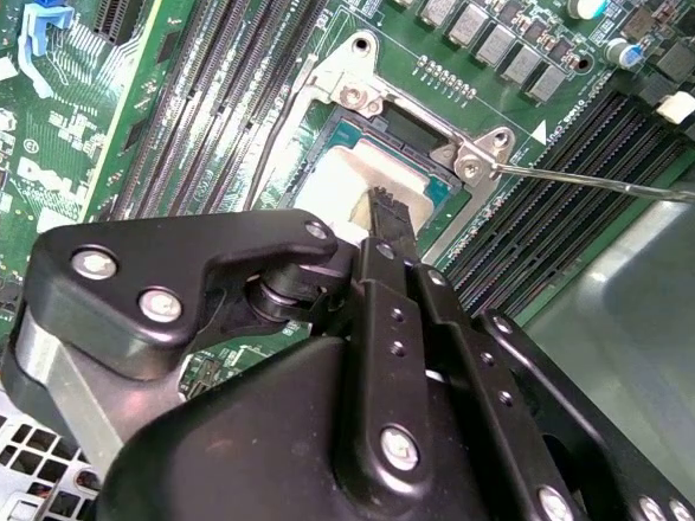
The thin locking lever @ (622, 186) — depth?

4 in.

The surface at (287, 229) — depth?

4 in.

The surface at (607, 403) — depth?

6 in.

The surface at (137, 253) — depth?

3 in.

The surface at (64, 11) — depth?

5 in.

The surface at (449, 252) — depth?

7 in.

